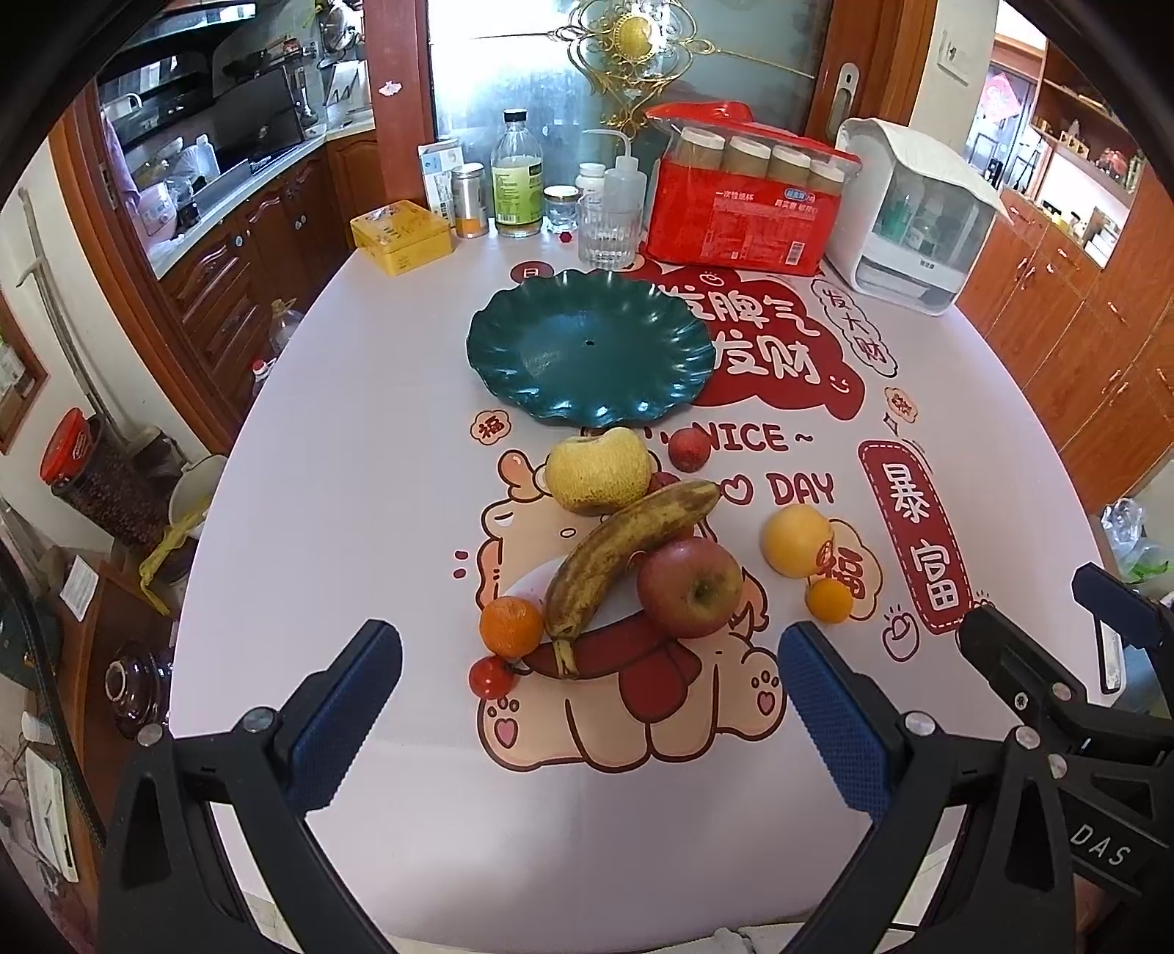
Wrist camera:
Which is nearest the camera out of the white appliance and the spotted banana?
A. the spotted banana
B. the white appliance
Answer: A
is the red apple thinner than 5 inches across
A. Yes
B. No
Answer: A
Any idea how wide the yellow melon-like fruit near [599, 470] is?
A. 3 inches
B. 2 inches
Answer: A
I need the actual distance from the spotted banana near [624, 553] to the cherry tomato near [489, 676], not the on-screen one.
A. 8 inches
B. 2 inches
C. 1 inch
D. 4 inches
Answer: D
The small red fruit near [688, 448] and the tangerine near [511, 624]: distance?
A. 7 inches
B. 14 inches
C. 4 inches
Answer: A
